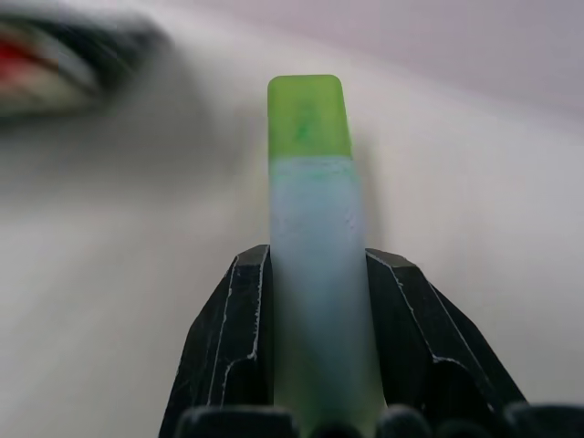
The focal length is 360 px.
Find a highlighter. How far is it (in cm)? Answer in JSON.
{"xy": [313, 247], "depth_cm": 8.5}
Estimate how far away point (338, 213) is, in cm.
8.9
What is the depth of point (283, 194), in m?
0.094
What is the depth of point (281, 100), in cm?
10.7
